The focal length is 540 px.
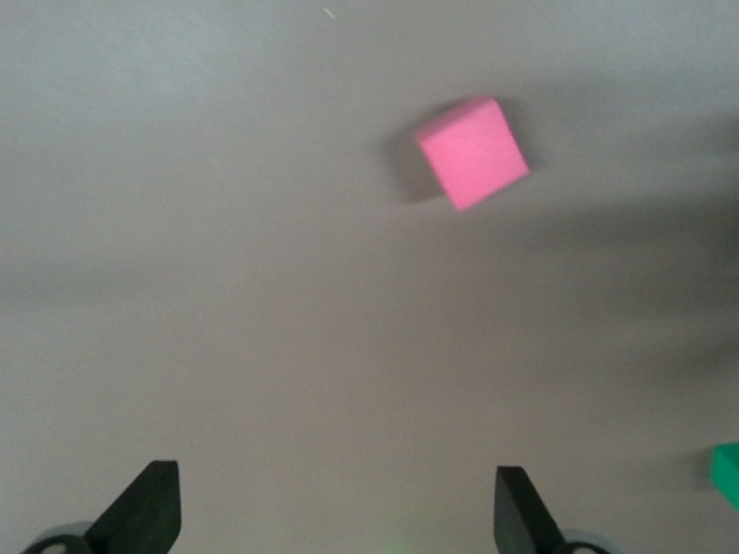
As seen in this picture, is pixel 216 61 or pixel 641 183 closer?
pixel 216 61

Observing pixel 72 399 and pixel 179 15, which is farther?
pixel 72 399

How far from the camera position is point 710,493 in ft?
1.94

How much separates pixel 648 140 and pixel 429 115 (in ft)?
0.61

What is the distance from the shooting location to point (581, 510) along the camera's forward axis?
0.59 metres

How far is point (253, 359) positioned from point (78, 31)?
1.006ft

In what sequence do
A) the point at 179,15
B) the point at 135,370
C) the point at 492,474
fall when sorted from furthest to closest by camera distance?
the point at 492,474, the point at 135,370, the point at 179,15

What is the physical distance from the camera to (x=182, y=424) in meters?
0.54

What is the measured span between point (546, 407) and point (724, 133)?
0.967 ft

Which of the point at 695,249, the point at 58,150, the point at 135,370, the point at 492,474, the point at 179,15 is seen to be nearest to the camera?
the point at 179,15

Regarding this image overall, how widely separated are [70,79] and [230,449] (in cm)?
37.1

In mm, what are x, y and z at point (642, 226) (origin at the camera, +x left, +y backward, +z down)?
(-242, -475, -45)

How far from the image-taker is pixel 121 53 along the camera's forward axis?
0.42m

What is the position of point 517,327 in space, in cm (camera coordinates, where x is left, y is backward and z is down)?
(-14.1, -50.9, 4.8)

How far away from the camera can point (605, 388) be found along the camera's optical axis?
53.6 cm

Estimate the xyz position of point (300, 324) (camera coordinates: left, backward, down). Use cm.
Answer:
(6.5, -50.4, 4.5)

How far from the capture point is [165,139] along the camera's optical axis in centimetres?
44.1

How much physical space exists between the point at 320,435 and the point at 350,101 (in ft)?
1.07

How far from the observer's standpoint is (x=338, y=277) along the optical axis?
0.49m

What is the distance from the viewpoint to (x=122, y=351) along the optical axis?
0.51 m

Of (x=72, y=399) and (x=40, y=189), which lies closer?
(x=40, y=189)

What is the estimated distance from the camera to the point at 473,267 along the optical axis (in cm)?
48.6

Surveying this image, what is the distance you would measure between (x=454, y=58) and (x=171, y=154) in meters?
0.24
